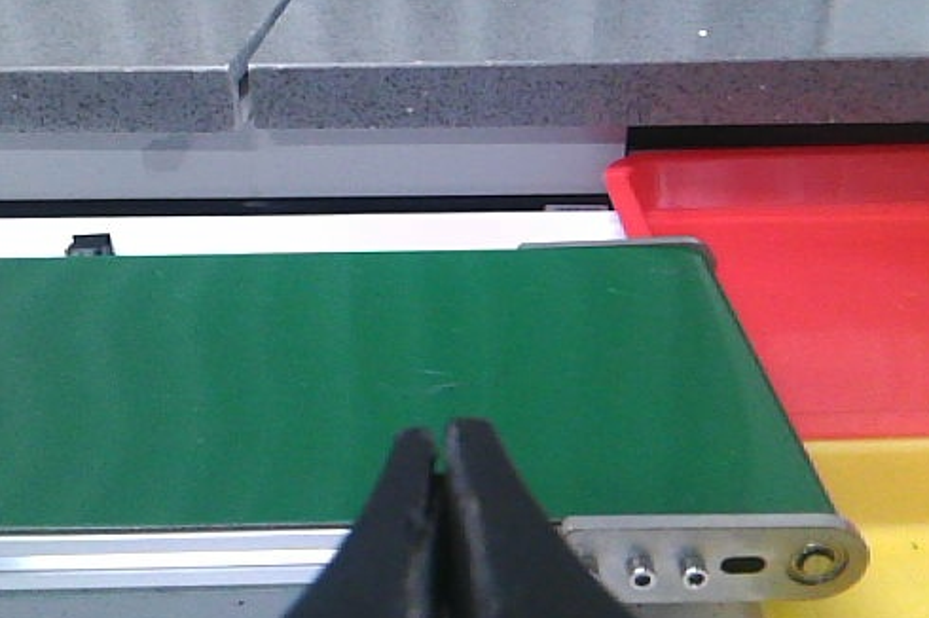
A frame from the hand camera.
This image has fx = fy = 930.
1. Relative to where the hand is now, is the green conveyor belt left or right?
Left.
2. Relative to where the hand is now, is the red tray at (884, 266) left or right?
Right.
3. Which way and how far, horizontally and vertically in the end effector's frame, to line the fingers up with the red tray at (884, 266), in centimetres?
Right: 23.2 centimeters, down: 11.5 centimeters.
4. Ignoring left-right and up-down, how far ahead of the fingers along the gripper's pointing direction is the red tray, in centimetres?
About 36.6 centimeters.
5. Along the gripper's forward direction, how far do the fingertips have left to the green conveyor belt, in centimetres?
About 17.2 centimeters.
